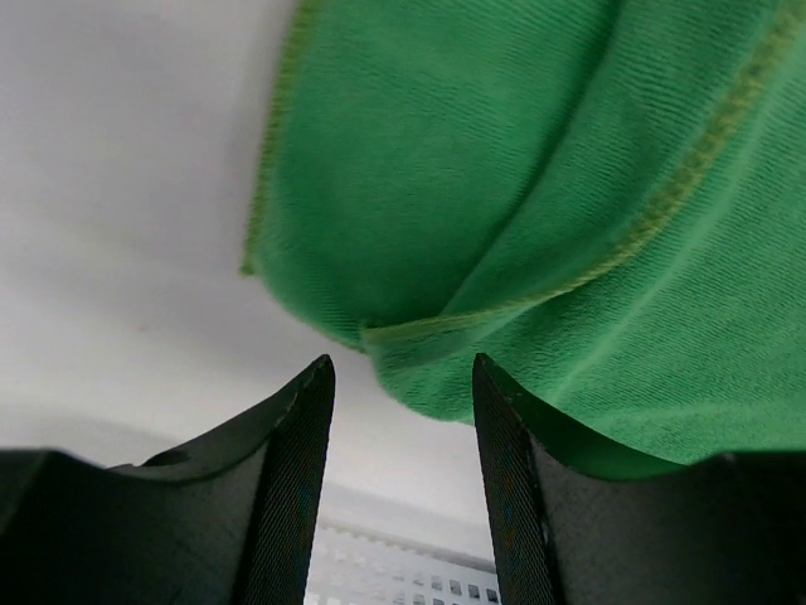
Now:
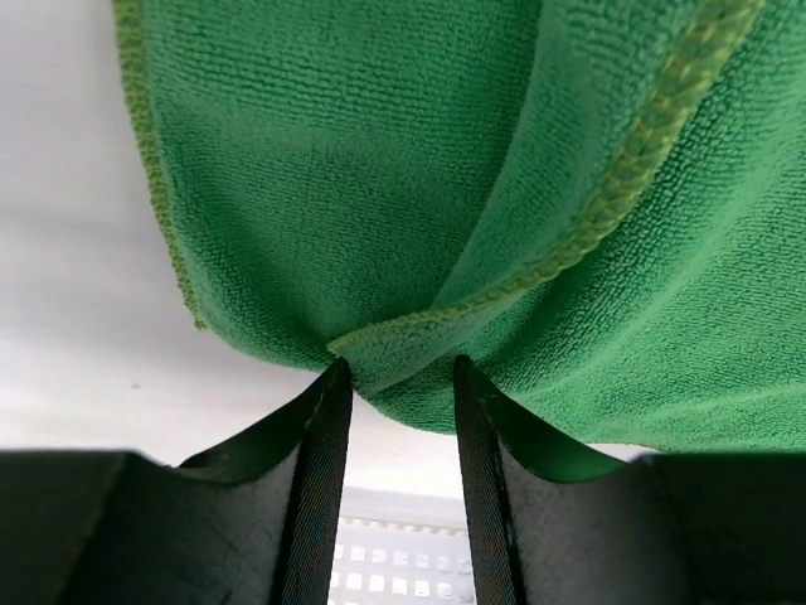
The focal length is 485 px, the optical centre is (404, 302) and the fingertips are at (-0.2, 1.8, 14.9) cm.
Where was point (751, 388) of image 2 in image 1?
[676, 402]
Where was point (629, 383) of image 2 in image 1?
[586, 388]
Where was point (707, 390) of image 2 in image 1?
[644, 400]
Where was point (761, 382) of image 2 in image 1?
[684, 398]
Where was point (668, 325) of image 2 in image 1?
[626, 336]
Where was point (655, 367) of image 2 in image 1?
[608, 374]
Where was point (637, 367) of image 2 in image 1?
[597, 373]
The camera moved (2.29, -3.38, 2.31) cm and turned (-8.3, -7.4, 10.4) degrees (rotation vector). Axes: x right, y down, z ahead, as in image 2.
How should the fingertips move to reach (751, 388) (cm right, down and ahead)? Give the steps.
In image 1: (676, 402)
Lens distortion: small
With the camera's turn undone = (676, 402) rotated by (8.3, 7.4, -10.4) degrees = (770, 276)
Parallax in y = 276 − 388 = -112 px
Pixels from centre = 276 − 302 = -26 px
Depth = (focal length × move down − pixels from centre × move ahead) / parallax = (485 × (-3.38) − (-26) × 2.31) / (-112) = (-1639.3 − (-60.06)) / (-112) = -1579.24 / (-112) = 14.1 cm
Right of the camera ≈ 10.3 cm
Down from the camera ≈ 2.6 cm
From the fingertips = (right, down, depth) − fingertips = (10.3, 2.6, 14.1) − (-0.2, 1.8, 14.9) = (10.5, 0.8, -0.8) cm
Between the fingers? no
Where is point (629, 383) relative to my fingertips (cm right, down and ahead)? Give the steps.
In image 1: (586, 388)
Lens distortion: small
With the camera's turn undone = (586, 388) rotated by (8.3, 7.4, -10.4) degrees = (666, 279)
Parallax in y = 279 − 383 = -104 px
Pixels from centre = 279 − 302 = -23 px
Depth = (focal length × move down − pixels from centre × move ahead) / parallax = (485 × (-3.38) − (-23) × 2.31) / (-104) = (-1639.3 − (-53.13)) / (-104) = -1586.17 / (-104) = 15.3 cm
Right of the camera = (x − centre x) × depth / focal length = (629 − 404) × 15.3 / 485 = 7.1 cm
Down from the camera = (y − centre y) × depth / focal length = (383 − 302) × 15.3 / 485 = 2.6 cm
From the fingertips = (right, down, depth) − fingertips = (7.1, 2.6, 15.3) − (-0.2, 1.8, 14.9) = (7.3, 0.8, 0.4) cm
Between the fingers? no
